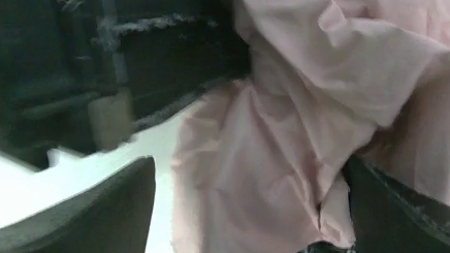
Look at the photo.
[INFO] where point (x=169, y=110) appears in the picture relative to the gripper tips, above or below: Above.
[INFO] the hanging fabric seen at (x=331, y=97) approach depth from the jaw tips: 0.8 centimeters.
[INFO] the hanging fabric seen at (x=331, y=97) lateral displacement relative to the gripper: Right: 2.8 centimeters.
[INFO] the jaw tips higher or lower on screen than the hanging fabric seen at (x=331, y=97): Lower.
